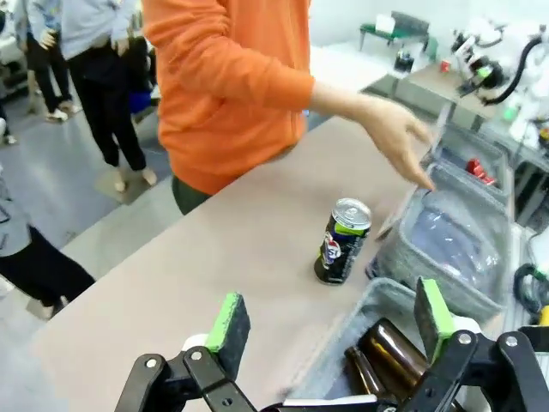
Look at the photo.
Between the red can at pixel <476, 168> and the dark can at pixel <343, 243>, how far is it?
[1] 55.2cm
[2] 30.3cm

[1] 55.2cm

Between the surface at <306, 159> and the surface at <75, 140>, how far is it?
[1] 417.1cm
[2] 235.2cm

[2] 235.2cm

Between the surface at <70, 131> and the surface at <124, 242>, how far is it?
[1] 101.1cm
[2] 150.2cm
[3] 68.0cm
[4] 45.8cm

[2] 150.2cm

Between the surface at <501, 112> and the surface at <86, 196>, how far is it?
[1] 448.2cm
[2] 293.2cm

[2] 293.2cm

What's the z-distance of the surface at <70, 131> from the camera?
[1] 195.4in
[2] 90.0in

[2] 90.0in

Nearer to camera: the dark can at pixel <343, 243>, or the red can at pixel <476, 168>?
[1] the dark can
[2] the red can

[1] the dark can

